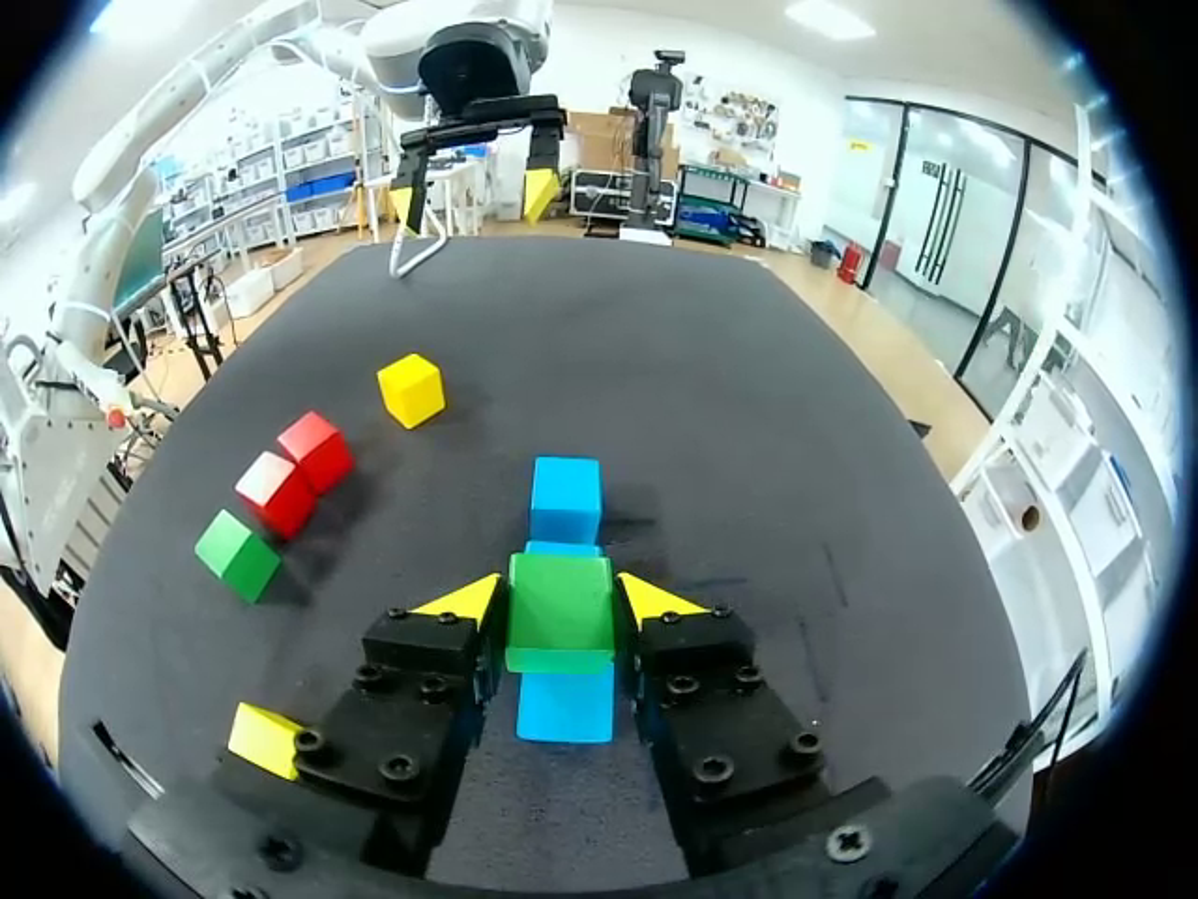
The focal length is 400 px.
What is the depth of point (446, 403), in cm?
25.3
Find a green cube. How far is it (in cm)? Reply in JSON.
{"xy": [558, 626], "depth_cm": 9.8}
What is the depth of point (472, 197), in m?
2.94
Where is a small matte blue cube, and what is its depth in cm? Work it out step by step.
Pixel: (568, 486)
Endpoints: (533, 498), (602, 503)
Apparent size = sqrt((602 - 533)^2 + (503 - 498)^2) = 69 px
Physical size ≈ 2.9 cm
Distance = focal length * physical size / apparent size = 400 * 2.9 / 69 = 16.8 cm
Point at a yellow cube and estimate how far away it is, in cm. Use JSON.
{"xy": [409, 383], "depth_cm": 22.0}
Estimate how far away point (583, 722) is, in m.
0.10
